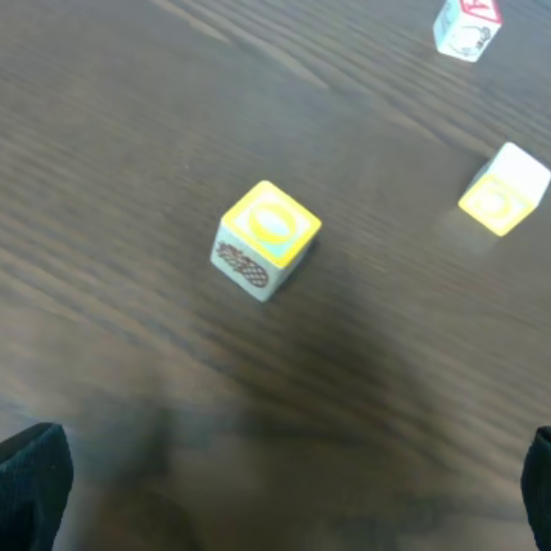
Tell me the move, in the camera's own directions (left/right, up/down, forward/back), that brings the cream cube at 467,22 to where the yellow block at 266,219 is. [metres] 0.121 meters to the left; 0.141 meters down; 0.125 meters back
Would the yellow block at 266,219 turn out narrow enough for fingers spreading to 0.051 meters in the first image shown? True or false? True
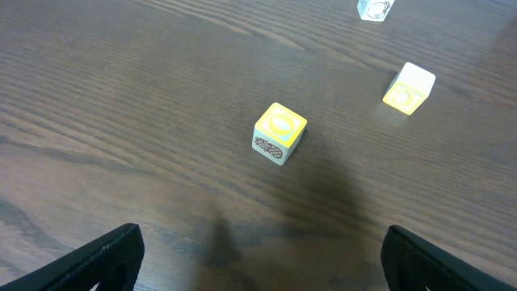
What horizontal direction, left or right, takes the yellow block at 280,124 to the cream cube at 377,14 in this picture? Right
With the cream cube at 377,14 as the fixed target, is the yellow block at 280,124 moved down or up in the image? Up
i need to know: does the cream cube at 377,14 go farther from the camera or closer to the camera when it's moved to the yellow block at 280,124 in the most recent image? Closer
